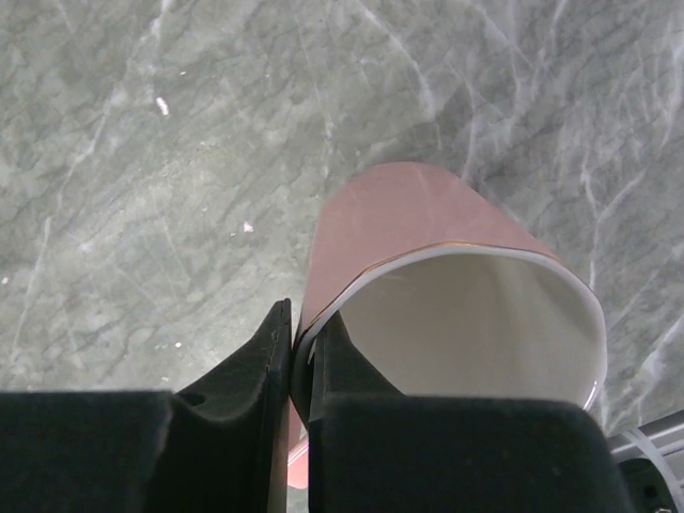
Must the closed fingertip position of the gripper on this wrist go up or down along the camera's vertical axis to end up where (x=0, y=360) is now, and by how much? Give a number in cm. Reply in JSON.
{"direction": "down", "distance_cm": 4.1}

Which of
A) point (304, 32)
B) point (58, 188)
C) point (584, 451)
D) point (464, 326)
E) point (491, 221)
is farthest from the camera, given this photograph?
point (58, 188)

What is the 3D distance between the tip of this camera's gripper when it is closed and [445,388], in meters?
0.05

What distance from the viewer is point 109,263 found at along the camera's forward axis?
234 millimetres

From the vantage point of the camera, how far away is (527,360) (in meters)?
0.14

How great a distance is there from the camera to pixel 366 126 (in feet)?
0.69

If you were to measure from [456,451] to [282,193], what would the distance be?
0.20m

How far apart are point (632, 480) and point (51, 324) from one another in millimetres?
340

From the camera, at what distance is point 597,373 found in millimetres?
122

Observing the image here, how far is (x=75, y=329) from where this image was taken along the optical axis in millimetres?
247

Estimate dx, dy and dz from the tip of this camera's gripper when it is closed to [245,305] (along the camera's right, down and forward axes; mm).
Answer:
(-40, 8, 93)

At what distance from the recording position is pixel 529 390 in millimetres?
142

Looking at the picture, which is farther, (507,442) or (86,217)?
(86,217)

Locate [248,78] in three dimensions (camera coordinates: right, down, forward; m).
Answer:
(-0.042, -0.079, 0.204)

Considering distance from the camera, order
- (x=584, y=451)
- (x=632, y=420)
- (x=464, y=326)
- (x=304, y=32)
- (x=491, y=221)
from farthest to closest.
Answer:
(x=632, y=420), (x=304, y=32), (x=464, y=326), (x=491, y=221), (x=584, y=451)

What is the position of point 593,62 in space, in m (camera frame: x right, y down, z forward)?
(0.109, -0.084, 0.203)

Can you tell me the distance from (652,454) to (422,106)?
24.3cm

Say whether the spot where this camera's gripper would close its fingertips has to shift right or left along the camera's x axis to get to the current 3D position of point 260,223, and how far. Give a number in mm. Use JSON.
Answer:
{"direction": "left", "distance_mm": 29}

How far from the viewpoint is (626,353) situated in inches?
10.00

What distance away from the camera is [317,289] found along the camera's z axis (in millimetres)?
126

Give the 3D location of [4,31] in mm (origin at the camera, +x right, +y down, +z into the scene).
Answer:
(-148, -99, 195)

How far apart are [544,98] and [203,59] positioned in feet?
0.50

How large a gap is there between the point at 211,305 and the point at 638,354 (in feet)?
0.76

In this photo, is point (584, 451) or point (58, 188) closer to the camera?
point (584, 451)

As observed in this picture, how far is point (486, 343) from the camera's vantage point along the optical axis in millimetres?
155
